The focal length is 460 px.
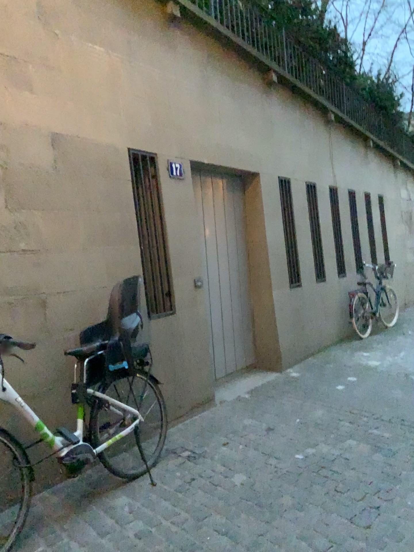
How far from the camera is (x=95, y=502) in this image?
267 cm

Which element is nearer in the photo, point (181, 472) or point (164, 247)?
point (181, 472)

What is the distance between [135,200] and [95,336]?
4.25 ft

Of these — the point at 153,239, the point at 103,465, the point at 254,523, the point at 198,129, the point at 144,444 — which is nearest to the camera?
the point at 254,523

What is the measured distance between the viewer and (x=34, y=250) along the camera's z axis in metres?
2.97

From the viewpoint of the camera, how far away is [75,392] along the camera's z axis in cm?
279

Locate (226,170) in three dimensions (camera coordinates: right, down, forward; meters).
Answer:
(0.22, -1.08, 4.99)

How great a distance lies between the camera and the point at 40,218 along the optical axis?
3031 mm

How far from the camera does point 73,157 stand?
130 inches

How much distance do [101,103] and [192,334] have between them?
2066 mm

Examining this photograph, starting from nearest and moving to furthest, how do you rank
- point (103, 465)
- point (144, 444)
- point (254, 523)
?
1. point (254, 523)
2. point (103, 465)
3. point (144, 444)

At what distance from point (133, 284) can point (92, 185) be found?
80 centimetres

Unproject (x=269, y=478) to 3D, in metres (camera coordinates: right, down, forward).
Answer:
(0.39, 1.29, 2.83)

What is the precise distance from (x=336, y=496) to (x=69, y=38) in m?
3.53

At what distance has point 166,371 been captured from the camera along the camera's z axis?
12.8 feet

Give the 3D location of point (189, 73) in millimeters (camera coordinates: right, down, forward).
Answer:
(-161, -1943, 4527)

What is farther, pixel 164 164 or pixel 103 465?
pixel 164 164

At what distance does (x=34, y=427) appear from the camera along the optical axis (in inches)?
99.3

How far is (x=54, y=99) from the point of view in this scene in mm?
3197

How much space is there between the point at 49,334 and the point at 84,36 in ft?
7.29

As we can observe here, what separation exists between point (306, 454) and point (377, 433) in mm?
668

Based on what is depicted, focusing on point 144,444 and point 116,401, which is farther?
point 144,444

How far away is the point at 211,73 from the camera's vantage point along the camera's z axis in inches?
191
